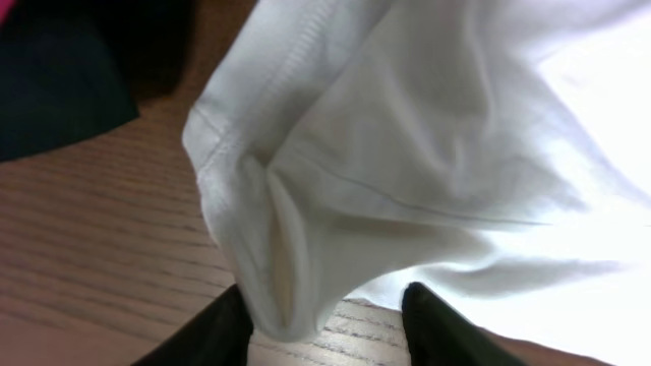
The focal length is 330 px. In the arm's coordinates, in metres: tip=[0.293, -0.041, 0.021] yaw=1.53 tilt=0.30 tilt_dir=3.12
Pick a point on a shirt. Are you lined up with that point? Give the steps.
Shirt: at (280, 275)
Spot straight below the gripper: (325, 269)
Offset right in the image ≈ -0.016 m
Offset up in the image ≈ -0.001 m
Image right, in the arm's axes = (cos(yaw), sin(yaw)) = (cos(1.53), sin(1.53)) = (0.041, 0.999)
Image up, in the arm's axes = (-sin(yaw), cos(yaw)) = (-0.999, 0.041)
Move = offset right · image right + offset up · image up = -0.016 · (0.041, 0.999) + (-0.001) · (-0.999, 0.041) = (0.000, -0.016) m
New position = tip + move = (0.293, -0.041) + (0.000, -0.016) = (0.293, -0.057) m
Distance to move = √(0.000² + (-0.016)²) = 0.016 m
Lined up (within 0.02 m)? 0.016 < 0.02, so yes
